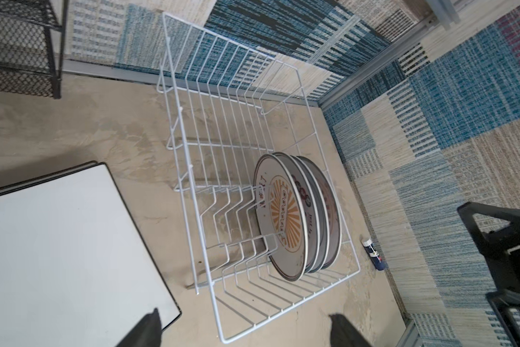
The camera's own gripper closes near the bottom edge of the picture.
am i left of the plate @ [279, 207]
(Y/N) Y
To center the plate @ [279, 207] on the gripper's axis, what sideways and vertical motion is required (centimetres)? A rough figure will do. 6 centimetres to the right; 13 centimetres down
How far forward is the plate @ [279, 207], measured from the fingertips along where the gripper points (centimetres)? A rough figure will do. 30 centimetres
